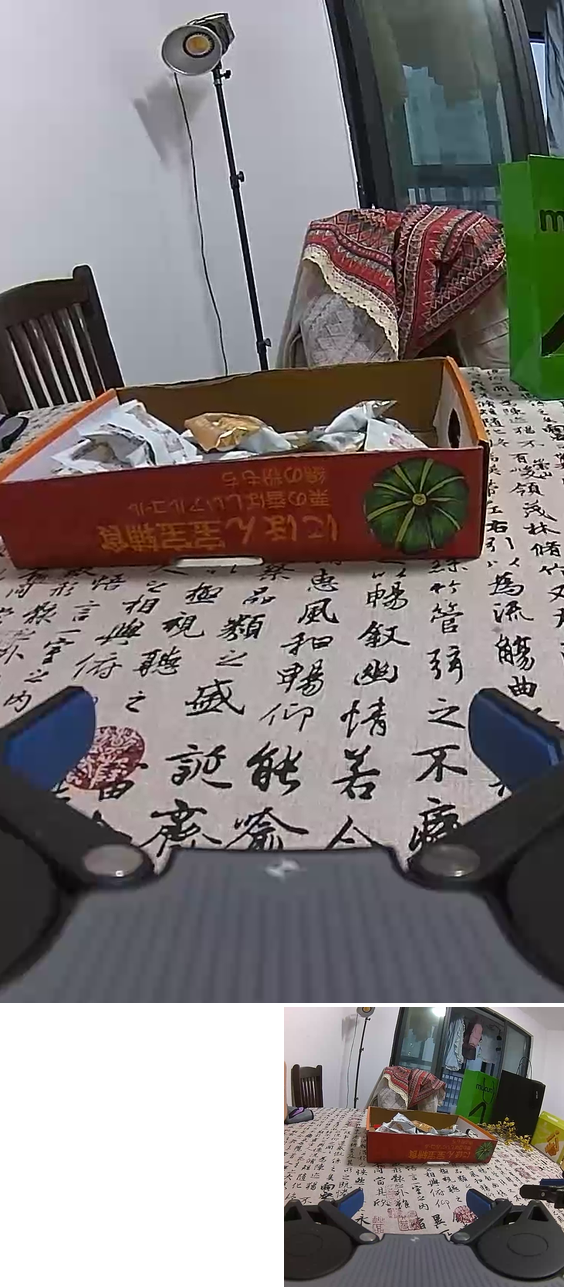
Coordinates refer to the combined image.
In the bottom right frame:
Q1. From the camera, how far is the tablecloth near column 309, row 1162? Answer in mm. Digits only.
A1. 272

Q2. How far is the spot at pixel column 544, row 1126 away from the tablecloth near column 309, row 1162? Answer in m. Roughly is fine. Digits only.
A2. 0.94

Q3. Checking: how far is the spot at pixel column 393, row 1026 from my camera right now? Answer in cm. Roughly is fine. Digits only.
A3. 157

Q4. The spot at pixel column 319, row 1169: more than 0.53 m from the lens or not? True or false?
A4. false

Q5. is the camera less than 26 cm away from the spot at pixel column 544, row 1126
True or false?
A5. false

